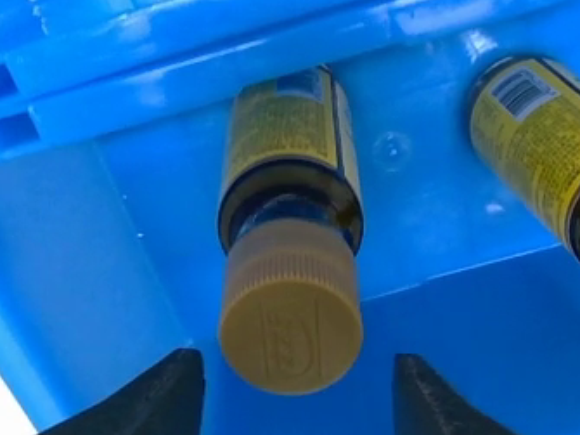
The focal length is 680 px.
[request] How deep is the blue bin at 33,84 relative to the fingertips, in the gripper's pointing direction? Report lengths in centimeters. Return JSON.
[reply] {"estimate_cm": 4.5}
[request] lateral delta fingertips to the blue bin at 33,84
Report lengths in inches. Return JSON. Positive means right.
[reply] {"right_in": -2.2}
